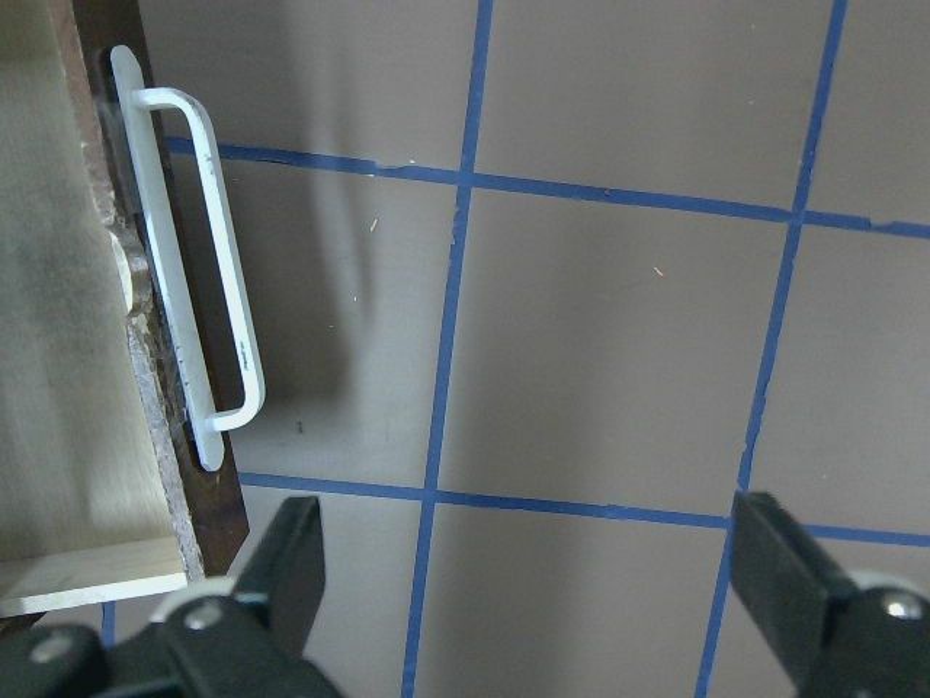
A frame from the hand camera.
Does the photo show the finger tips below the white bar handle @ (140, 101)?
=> yes
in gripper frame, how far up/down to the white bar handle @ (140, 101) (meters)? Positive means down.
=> -0.117
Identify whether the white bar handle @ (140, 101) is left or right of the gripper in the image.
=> left
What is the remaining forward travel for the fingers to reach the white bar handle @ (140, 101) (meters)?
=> 0.174
